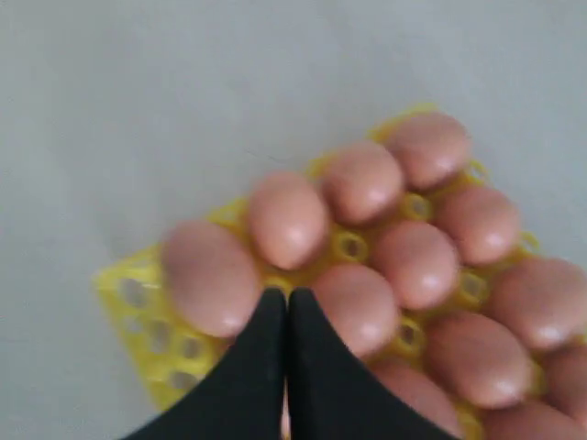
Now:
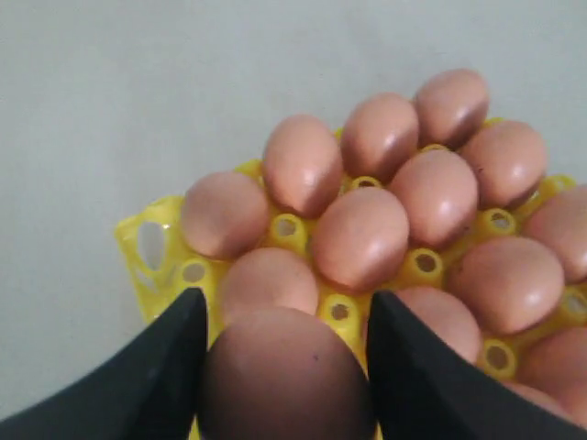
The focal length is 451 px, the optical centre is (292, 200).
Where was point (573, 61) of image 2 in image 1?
[543, 56]
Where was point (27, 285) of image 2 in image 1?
out of view
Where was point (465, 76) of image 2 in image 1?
[455, 128]
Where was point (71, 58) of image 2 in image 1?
out of view
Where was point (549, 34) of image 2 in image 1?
[527, 18]
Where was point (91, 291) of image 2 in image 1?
[61, 324]
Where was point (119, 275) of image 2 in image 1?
[89, 306]
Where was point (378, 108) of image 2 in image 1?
[369, 167]
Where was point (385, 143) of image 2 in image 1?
[372, 203]
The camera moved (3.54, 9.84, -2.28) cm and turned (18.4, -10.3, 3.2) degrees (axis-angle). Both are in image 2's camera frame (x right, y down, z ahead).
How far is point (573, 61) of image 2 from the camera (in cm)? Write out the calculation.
Match in image 1: (543, 56)
Lens distortion: small
Corrected for the turn = (543, 56) rotated by (-18.4, 10.3, -3.2) degrees = (638, 181)
Parallax in y = 181 − 61 = 120 px
Pixels from centre = 181 − 200 = -19 px
Depth = (focal length × move down − pixels from centre × move ahead) / parallax = (451 × 9.84 − (-19) × (-2.28)) / 120 = (4437.84 − 43.32) / 120 = 4394.52 / 120 = 36.6 cm
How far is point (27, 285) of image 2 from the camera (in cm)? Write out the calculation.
Match in image 1: out of view, so can't triangulate
Estimated depth ≈ 25.0 cm
